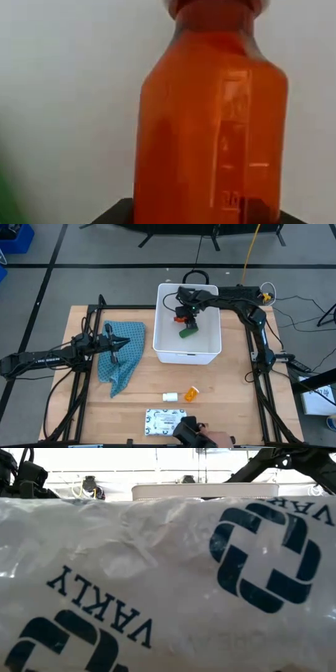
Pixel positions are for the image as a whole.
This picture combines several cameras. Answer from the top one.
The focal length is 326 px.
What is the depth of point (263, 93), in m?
0.08
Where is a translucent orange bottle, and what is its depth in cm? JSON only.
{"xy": [209, 165], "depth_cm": 7.9}
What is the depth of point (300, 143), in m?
0.15
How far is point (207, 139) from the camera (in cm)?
7.9
